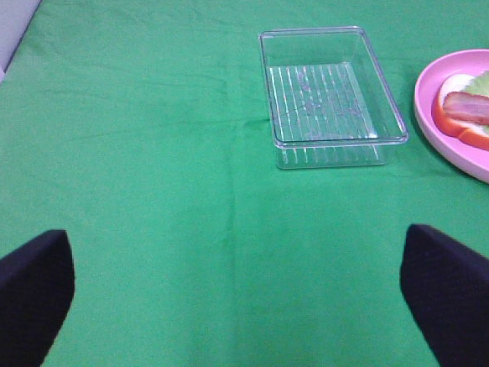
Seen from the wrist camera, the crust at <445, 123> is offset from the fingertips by 237 millimetres right.
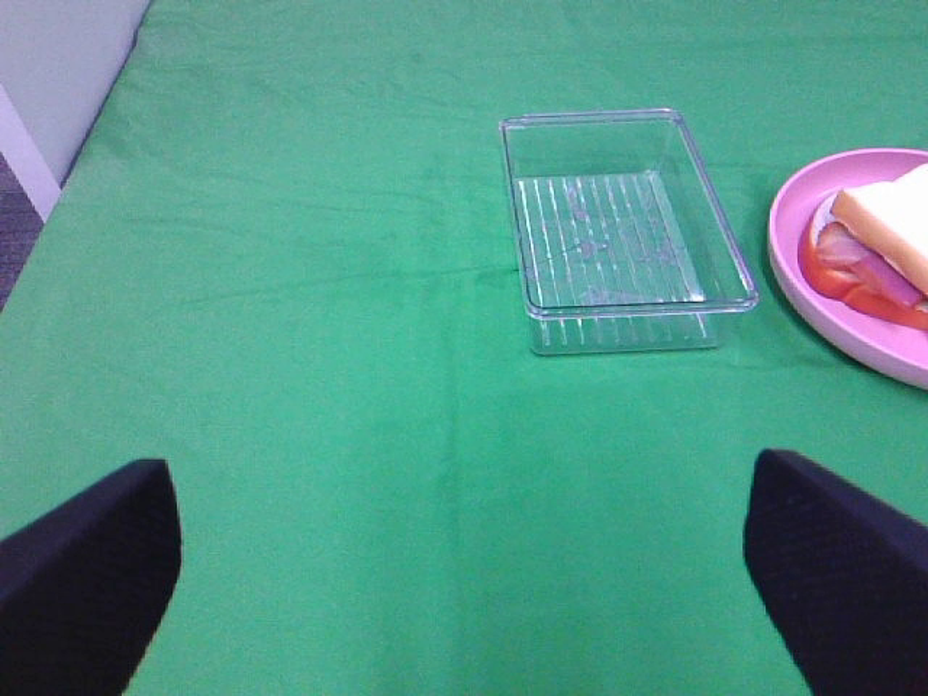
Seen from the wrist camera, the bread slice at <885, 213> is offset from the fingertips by 259 millimetres right.
